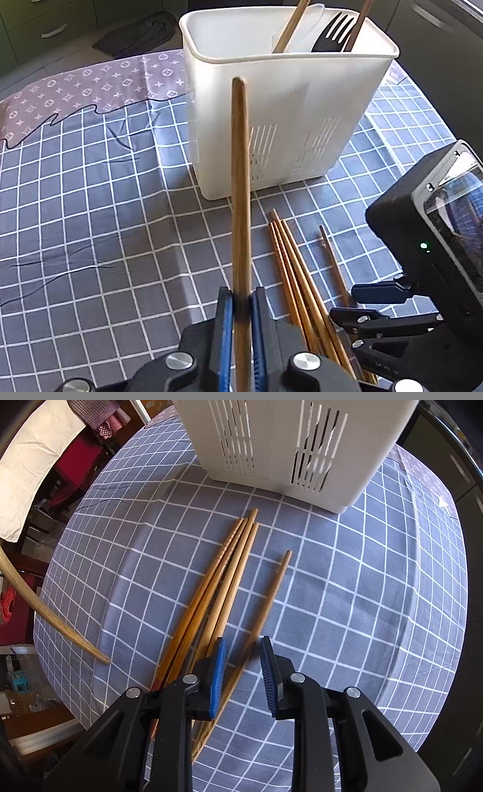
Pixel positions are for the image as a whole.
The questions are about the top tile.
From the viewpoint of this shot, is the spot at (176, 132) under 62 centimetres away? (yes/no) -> yes
